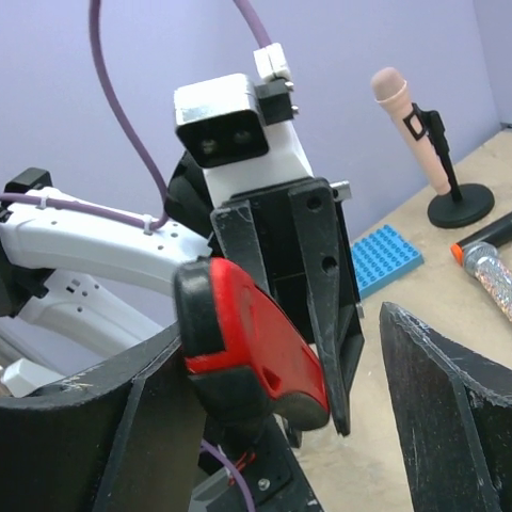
<question>How far off is the red-and-black cutter from whoever took this picture, in mm? Answer in JSON.</question>
<answer>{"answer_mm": 95}</answer>
<question>How much do the fingers need to go left or right to get in line with the red-and-black cutter, in mm? Answer in JSON. Positive means left.</question>
<answer>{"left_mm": 9}</answer>
